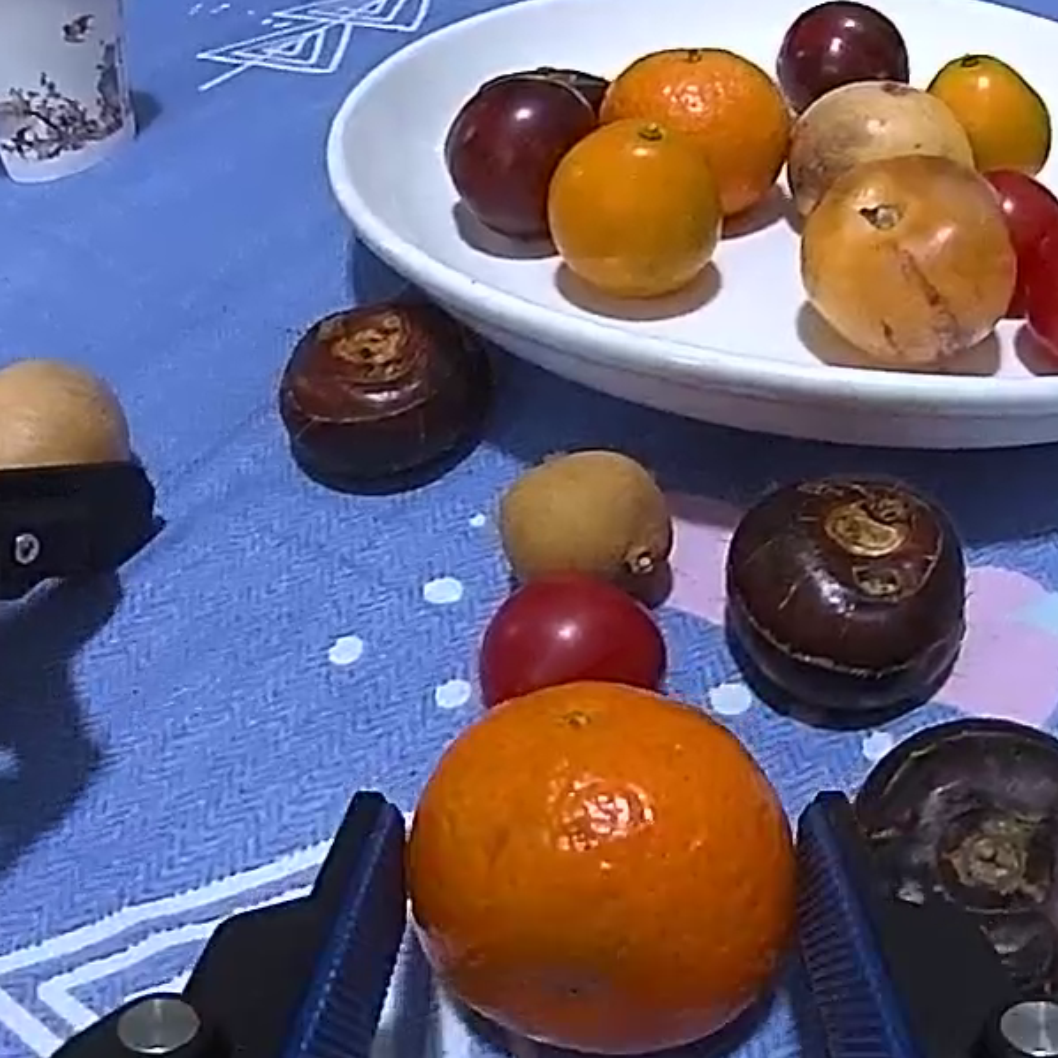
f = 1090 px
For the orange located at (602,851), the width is forty-three millimetres.
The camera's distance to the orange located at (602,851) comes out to one hundred eight millimetres.
